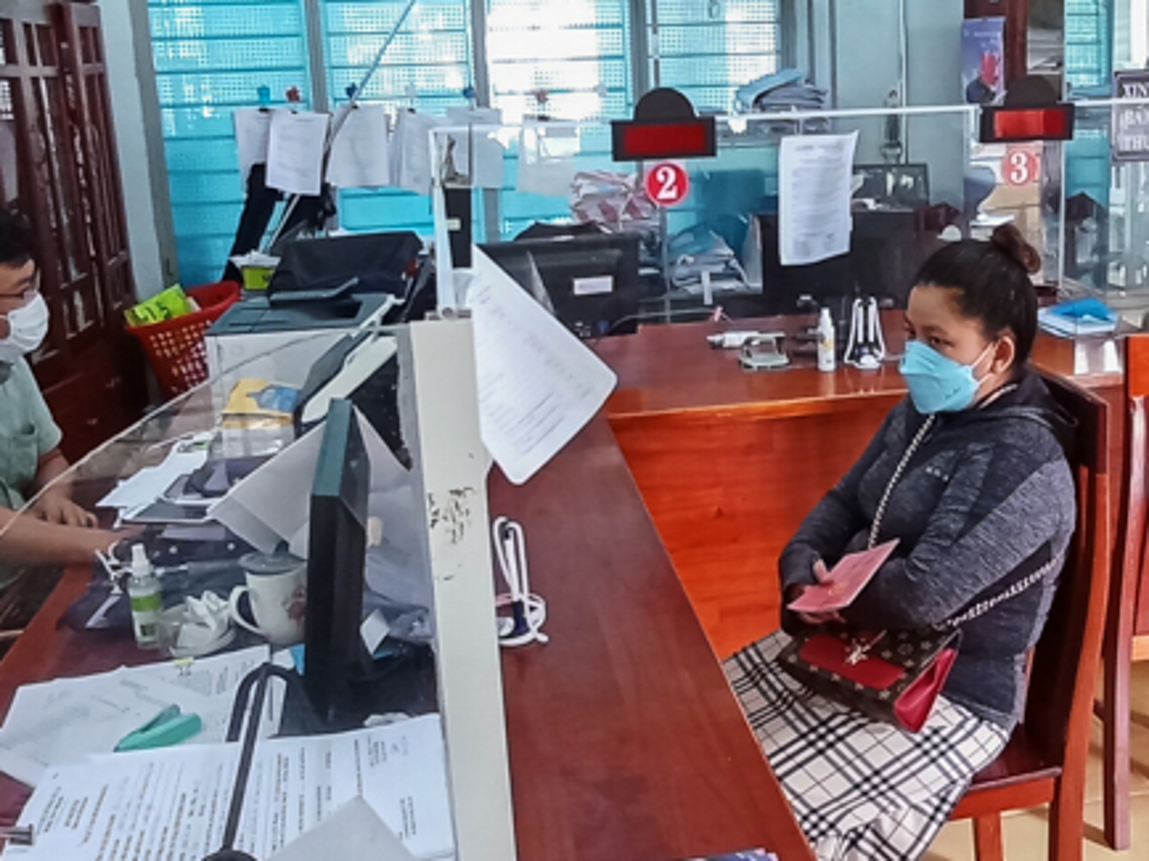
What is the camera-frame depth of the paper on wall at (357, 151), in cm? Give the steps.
Edge pixels: (358, 104), (358, 188)
Real size across the view ≈ 29.5 cm
Size in the image = 188 - 104 = 84 px
Focal length ≈ 1110 px
Distance from the camera = focal length · real size / size in the image = 1110 · 29.5 / 84 = 389.8 cm
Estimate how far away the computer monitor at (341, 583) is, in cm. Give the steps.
Edge pixels: (337, 399), (337, 727)
Real size across the view ≈ 28.7 cm
Size in the image = 727 - 399 = 328 px
Distance from the camera = focal length · real size / size in the image = 1110 · 28.7 / 328 = 97.1 cm
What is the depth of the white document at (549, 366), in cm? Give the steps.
Edge pixels: (473, 253), (615, 387)
Real size across the view ≈ 32.1 cm
Size in the image = √((615 - 473)² + (387 - 253)²) = 195 px
Distance from the camera = focal length · real size / size in the image = 1110 · 32.1 / 195 = 182.7 cm
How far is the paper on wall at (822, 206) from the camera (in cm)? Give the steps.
Edge pixels: (818, 134), (817, 262)
Real size across the view ≈ 28.0 cm
Size in the image = √((818 - 817)² + (262 - 134)²) = 128 px
Distance from the camera = focal length · real size / size in the image = 1110 · 28.0 / 128 = 242.8 cm
